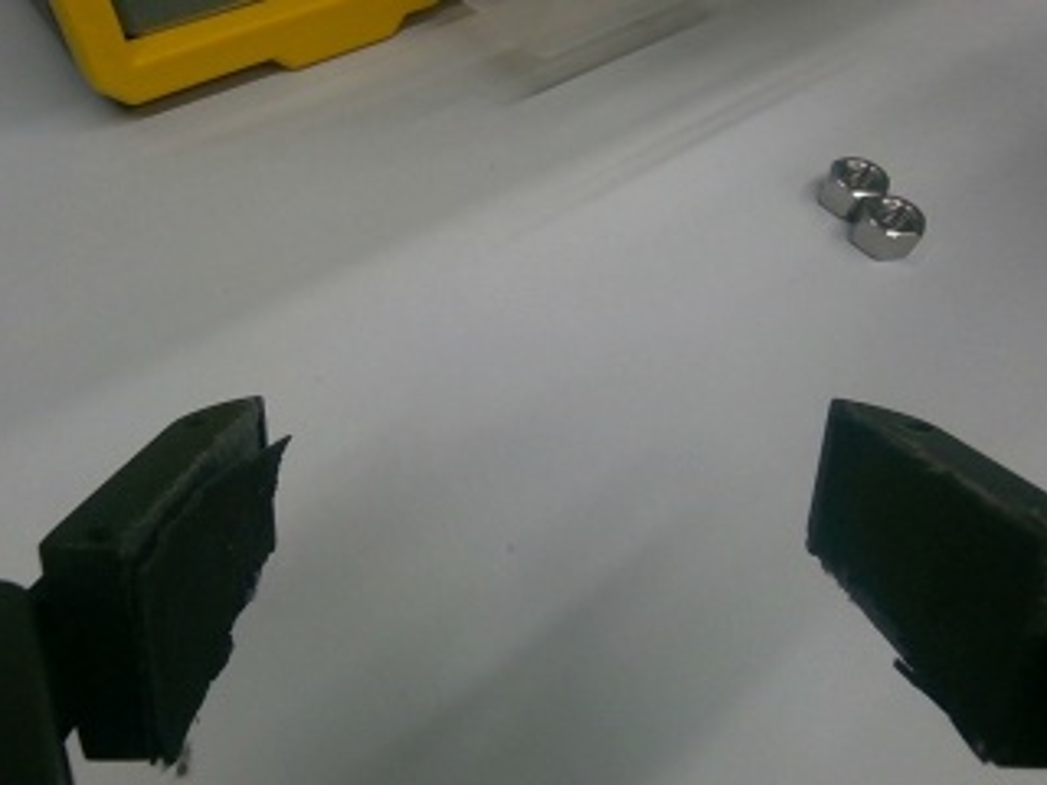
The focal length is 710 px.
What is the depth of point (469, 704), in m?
0.171
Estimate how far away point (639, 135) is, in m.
0.292
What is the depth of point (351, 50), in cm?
31.5
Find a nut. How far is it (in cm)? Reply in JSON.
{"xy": [888, 230], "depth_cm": 25.1}
